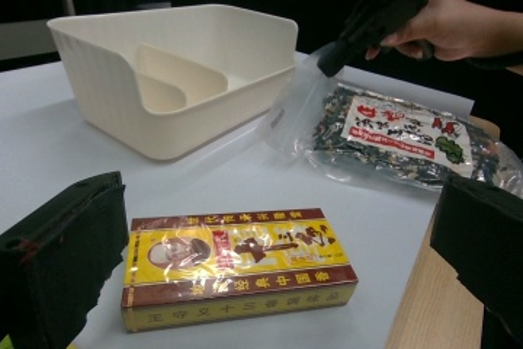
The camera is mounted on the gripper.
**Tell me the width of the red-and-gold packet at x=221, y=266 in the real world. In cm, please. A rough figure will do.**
approx. 6 centimetres

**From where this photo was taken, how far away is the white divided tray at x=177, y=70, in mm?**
approx. 320 millimetres

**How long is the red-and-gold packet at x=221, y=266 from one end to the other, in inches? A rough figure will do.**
approx. 5 inches

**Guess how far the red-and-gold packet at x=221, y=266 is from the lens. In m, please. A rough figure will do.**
approx. 0.16 metres

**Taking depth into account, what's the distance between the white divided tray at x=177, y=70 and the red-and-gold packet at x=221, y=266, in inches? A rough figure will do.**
approx. 9 inches

